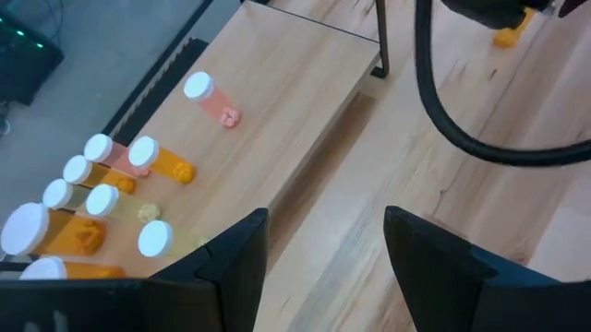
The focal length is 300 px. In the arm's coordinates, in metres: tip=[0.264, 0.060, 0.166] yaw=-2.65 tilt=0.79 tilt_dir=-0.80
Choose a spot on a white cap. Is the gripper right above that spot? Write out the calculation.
White cap: pixel (28, 221)
Where the gripper would land: (365, 265)
Error right in the image: about -0.274 m
Error up in the image: about 0.035 m
Image right, in the arm's axes = (cos(yaw), sin(yaw)) = (cos(-2.65), sin(-2.65)) = (-0.882, -0.472)
Image up, in the arm's axes = (-sin(yaw), cos(yaw)) = (0.472, -0.882)
Move = error right * image right + error up * image up = -0.274 * (-0.882, -0.472) + 0.035 * (0.472, -0.882) = (0.258, 0.098) m
Goal = tip + move = (0.264, 0.060) + (0.258, 0.098) = (0.522, 0.158) m
Distance to move = sqrt(0.258^2 + 0.098^2) = 0.276 m
Lined up (within 0.02 m)? 0.276 >= 0.02, so no
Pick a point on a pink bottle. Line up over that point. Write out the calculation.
Pink bottle: pixel (201, 91)
Where the gripper would land: (365, 265)
Error right in the image: about -0.117 m
Error up in the image: about 0.137 m
Image right, in the arm's axes = (cos(yaw), sin(yaw)) = (cos(-2.65), sin(-2.65)) = (-0.882, -0.472)
Image up, in the arm's axes = (-sin(yaw), cos(yaw)) = (0.472, -0.882)
Move = error right * image right + error up * image up = -0.117 * (-0.882, -0.472) + 0.137 * (0.472, -0.882) = (0.168, -0.066) m
Goal = tip + move = (0.264, 0.060) + (0.168, -0.066) = (0.432, -0.006) m
Distance to move = sqrt(0.168^2 + (-0.066)^2) = 0.180 m
Lined up before the move (within 0.02 m)? 0.180 >= 0.02, so no
